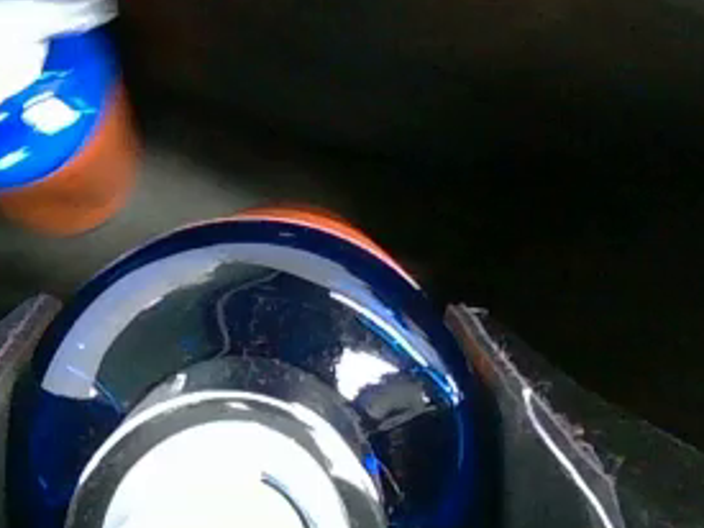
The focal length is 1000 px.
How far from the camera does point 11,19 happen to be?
225mm

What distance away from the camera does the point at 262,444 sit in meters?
0.097

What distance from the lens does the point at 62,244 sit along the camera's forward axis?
34.4 centimetres

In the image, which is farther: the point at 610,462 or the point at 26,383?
the point at 26,383

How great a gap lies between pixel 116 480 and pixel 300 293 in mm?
31

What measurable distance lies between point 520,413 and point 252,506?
3.1cm

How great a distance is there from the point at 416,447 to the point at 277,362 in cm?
1.8

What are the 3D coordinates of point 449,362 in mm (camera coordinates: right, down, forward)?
(11, 11, 118)

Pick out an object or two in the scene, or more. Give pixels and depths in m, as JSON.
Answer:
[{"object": "blue-and-orange bottle", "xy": [19, 114], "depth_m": 0.236}, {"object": "orange dark-capped bottle", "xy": [218, 365], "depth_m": 0.109}]

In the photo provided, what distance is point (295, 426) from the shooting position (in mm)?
100

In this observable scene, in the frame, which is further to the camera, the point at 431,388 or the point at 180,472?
the point at 431,388

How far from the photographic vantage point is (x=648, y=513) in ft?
0.245

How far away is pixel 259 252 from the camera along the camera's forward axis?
118 millimetres

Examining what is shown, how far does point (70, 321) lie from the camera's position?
117mm

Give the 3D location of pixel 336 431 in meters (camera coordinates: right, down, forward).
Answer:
(-0.002, 0.017, 0.103)

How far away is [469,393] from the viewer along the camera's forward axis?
0.119 m
